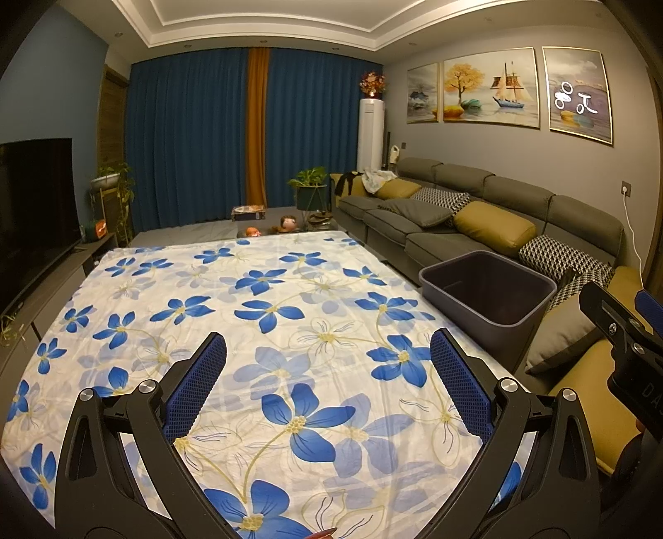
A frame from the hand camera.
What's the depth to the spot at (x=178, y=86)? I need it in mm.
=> approximately 2141 millimeters
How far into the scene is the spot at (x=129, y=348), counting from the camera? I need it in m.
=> approximately 0.272 meters
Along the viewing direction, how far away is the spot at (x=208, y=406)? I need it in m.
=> approximately 0.221 meters
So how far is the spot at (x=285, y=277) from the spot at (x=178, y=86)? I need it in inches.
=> approximately 129.4 inches
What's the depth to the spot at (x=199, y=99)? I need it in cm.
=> approximately 233.5 centimeters
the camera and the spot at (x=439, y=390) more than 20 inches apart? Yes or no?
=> no
